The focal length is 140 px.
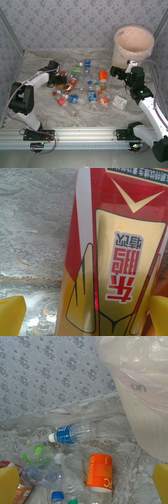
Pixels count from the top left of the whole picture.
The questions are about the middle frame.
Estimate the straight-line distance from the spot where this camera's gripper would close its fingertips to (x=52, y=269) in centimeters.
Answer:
5.5

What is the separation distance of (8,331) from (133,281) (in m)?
0.07

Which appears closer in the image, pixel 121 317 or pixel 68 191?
pixel 121 317

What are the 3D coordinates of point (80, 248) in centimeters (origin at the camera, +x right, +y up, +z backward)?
(-0.2, 0.2, -7.2)

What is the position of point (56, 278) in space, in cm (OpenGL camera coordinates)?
(-2.7, -2.6, -13.5)

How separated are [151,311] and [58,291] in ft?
0.28

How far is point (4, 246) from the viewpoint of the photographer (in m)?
0.13

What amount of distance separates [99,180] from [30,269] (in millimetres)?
102

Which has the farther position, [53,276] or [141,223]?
[53,276]

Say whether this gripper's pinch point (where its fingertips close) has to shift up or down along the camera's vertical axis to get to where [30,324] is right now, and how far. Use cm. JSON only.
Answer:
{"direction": "down", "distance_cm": 3.8}

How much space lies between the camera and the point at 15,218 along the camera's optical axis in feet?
0.41

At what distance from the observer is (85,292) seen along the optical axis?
7.5 cm

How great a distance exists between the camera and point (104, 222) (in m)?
0.07

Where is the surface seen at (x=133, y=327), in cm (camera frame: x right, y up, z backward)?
(2.9, -4.4, -7.9)

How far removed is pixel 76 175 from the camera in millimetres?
126

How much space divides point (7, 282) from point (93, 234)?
106 millimetres

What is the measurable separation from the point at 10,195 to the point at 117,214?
0.340 feet

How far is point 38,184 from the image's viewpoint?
0.405 ft

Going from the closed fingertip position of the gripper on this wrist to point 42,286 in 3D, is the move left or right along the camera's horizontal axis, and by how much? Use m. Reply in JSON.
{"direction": "left", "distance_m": 0.043}

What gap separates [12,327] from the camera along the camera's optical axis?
0.262ft

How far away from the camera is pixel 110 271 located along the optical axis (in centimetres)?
7.2

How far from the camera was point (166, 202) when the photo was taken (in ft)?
0.23

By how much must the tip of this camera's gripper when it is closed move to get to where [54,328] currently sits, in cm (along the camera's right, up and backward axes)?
(-3.3, -4.4, -4.9)

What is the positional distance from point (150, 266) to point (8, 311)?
82mm

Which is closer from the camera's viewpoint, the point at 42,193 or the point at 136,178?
the point at 136,178
